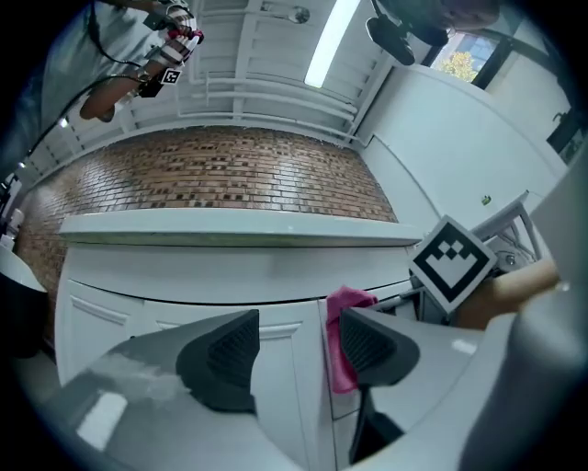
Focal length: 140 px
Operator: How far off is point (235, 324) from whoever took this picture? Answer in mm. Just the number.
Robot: 66
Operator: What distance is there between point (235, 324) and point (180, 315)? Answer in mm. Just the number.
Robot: 176
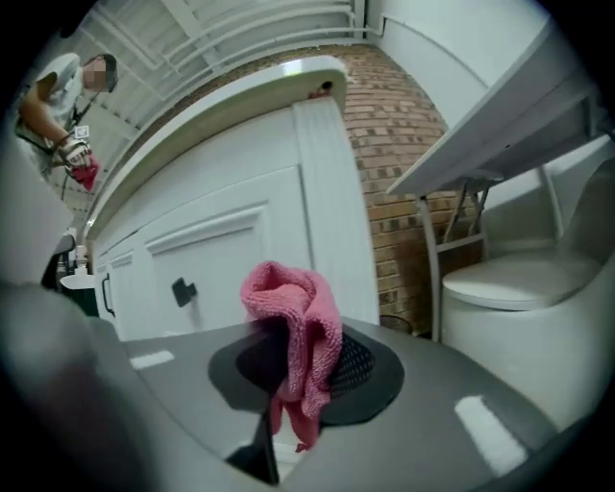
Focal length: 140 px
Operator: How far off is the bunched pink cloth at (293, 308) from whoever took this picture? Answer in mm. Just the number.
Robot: 81
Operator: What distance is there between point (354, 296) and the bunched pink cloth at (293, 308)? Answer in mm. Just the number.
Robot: 54
